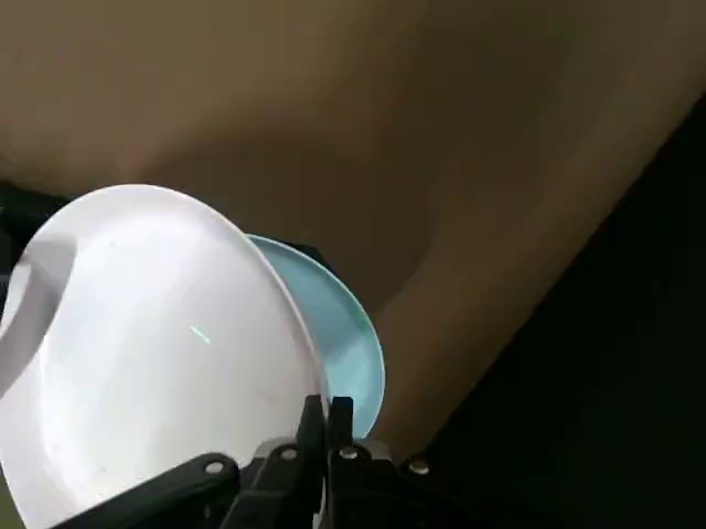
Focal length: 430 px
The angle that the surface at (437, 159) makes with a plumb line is 90 degrees.
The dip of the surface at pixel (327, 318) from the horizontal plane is 54 degrees.
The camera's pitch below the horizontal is 43 degrees.
